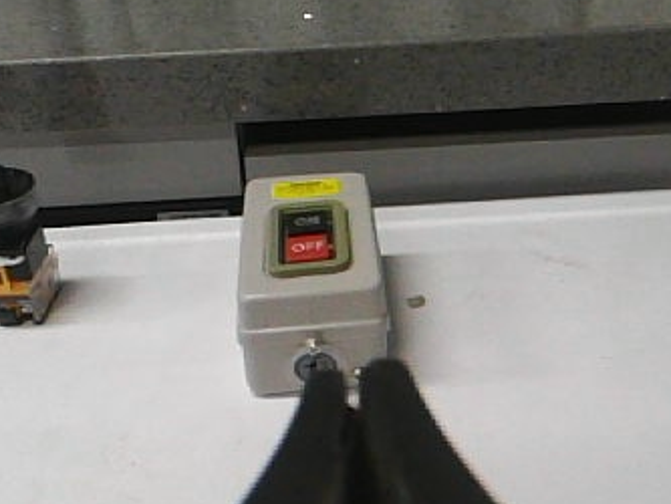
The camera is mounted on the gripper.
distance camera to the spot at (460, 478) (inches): 3.5
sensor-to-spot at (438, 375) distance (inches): 16.2
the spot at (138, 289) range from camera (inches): 18.8
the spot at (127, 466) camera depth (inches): 14.8
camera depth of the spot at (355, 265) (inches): 15.5
